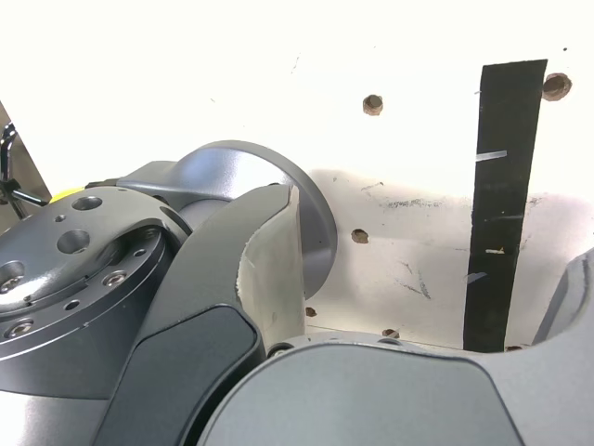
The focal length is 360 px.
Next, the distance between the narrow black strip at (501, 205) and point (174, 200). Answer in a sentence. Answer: The narrow black strip at (501, 205) and point (174, 200) sit about 15.8cm from each other.
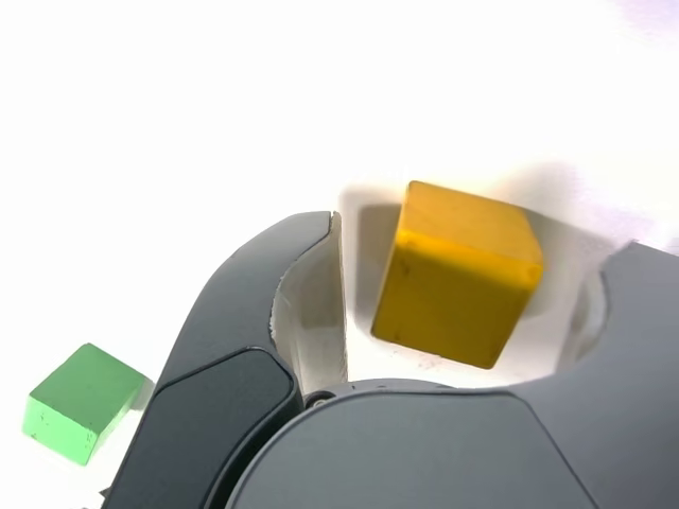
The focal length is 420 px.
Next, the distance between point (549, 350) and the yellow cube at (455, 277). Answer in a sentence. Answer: Point (549, 350) and the yellow cube at (455, 277) sit about 8.4cm from each other.
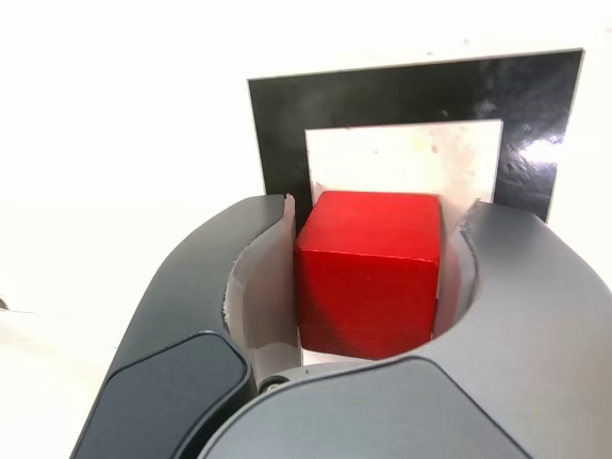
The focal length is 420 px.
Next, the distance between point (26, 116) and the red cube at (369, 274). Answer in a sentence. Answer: Point (26, 116) and the red cube at (369, 274) sit about 14.6cm from each other.
